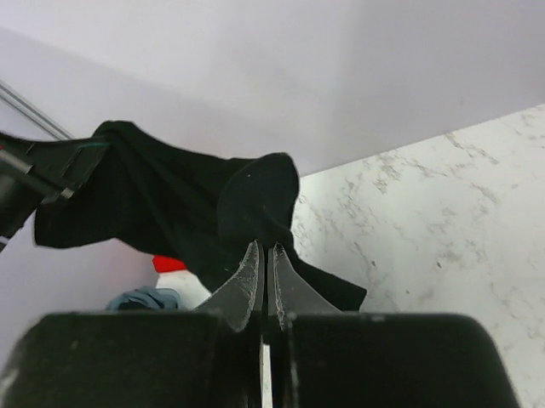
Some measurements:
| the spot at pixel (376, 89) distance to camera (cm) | 73.7 |
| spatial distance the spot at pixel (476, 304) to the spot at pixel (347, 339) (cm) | 66.0 |
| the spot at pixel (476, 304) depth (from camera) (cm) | 57.1 |
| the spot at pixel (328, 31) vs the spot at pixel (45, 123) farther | spot at pixel (45, 123) |
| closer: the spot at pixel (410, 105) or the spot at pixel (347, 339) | spot at pixel (347, 339) |
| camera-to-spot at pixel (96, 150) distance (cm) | 39.2 |
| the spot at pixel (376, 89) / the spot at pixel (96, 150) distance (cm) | 59.2 |
